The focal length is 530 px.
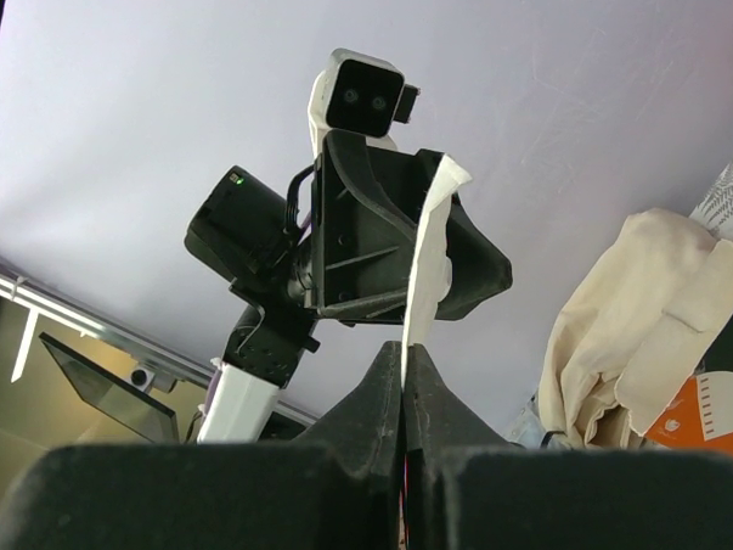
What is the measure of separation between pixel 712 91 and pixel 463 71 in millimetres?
315

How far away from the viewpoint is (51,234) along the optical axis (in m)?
0.86

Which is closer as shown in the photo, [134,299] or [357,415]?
[357,415]

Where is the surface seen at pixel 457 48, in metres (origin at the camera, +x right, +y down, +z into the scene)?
(0.116, -0.287, 0.662)

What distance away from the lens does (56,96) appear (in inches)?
30.38

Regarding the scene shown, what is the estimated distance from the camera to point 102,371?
0.81 metres

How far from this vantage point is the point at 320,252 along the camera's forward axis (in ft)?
0.90

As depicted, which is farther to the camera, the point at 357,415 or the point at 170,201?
the point at 170,201

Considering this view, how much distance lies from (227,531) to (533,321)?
31.42 inches

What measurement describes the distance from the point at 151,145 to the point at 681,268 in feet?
2.29

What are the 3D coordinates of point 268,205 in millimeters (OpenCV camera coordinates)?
(-63, -45, 350)

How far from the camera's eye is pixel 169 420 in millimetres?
758

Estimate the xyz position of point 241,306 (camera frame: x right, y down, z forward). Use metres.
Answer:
(-0.197, 0.050, 0.853)

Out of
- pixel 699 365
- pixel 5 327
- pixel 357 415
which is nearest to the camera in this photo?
pixel 357 415

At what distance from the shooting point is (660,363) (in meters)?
0.35

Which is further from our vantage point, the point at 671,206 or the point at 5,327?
the point at 5,327

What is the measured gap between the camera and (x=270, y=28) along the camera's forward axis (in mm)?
692

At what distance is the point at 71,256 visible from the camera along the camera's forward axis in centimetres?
86.5

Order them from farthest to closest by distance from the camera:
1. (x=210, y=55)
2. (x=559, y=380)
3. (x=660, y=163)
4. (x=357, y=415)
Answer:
1. (x=210, y=55)
2. (x=660, y=163)
3. (x=559, y=380)
4. (x=357, y=415)

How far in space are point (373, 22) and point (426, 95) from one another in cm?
11.0

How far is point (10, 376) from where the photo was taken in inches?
115.00

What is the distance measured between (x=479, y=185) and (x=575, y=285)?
0.21 m

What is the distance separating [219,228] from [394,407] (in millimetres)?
275
